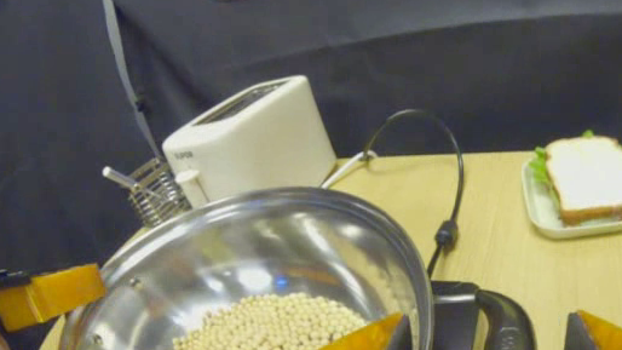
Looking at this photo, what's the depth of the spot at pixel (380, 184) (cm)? 52.3
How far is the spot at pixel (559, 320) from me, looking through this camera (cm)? 23.7
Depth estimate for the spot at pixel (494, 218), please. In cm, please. 37.5
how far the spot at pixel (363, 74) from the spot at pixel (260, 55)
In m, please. 0.210
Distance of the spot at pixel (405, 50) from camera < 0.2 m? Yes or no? No.
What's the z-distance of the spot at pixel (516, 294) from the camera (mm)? 279
